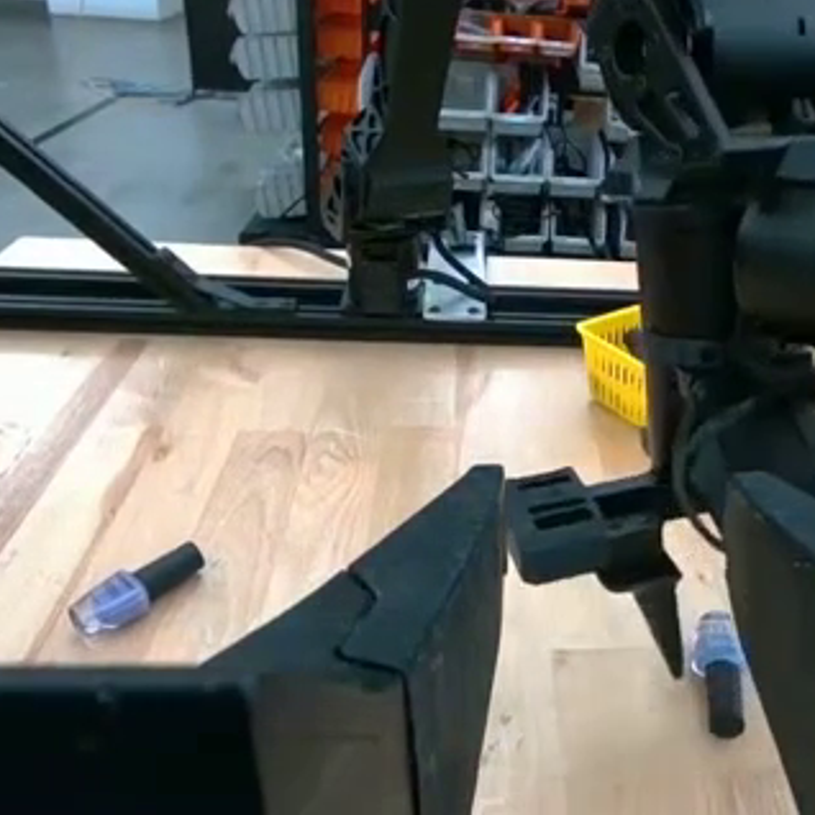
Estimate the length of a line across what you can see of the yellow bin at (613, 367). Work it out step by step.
Actual size ~ 7.3 cm
Opposite edges: (608, 313), (616, 413)
Size in pixels = sqrt((616 - 608)**2 + (413 - 313)**2) = 100 px
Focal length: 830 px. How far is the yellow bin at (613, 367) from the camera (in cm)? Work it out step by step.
Depth = focal length * actual size / size in pixels = 830 * 7.3 / 100 = 60.6 cm
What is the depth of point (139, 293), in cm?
66.5
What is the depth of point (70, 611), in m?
0.378
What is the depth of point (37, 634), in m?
0.378
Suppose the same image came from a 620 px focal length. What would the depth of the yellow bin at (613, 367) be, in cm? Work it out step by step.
Depth = focal length * actual size / size in pixels = 620 * 7.3 / 100 = 45.3 cm
